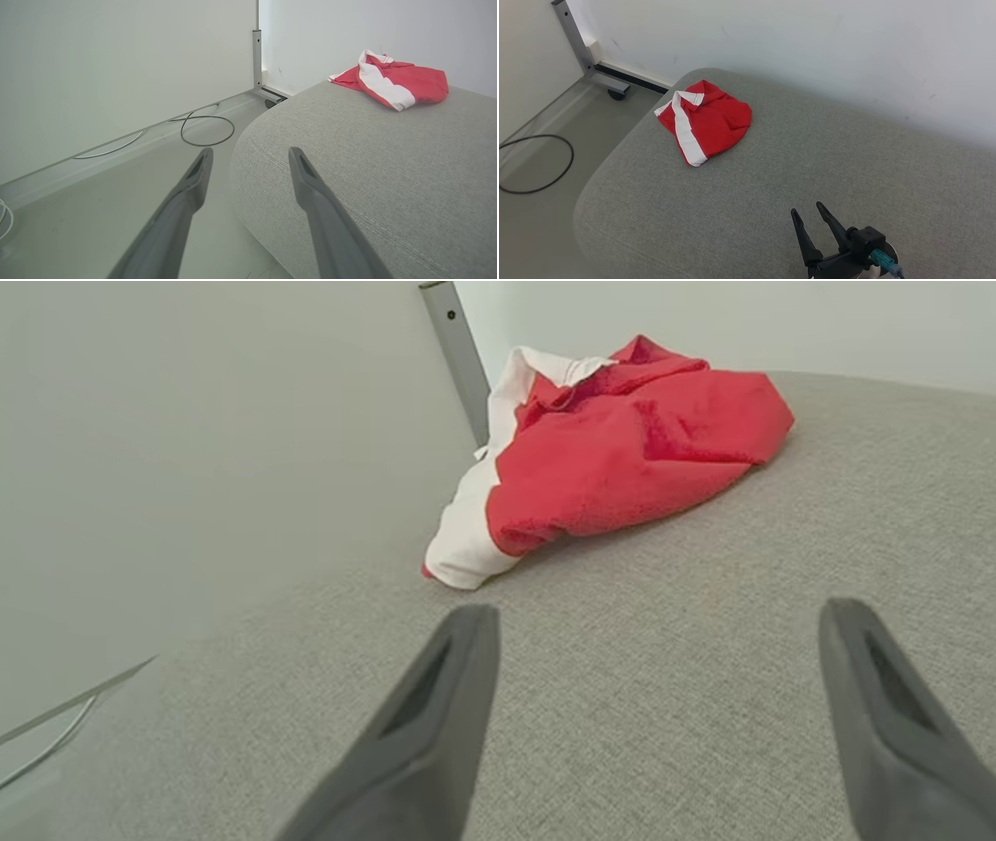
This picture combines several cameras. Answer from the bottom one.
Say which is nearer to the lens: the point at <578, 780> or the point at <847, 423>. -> the point at <578, 780>
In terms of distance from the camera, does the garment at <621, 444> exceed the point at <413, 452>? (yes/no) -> no
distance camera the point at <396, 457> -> approximately 1.11 meters
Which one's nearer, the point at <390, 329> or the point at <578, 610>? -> the point at <578, 610>
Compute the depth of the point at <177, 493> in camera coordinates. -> approximately 1.00 meters
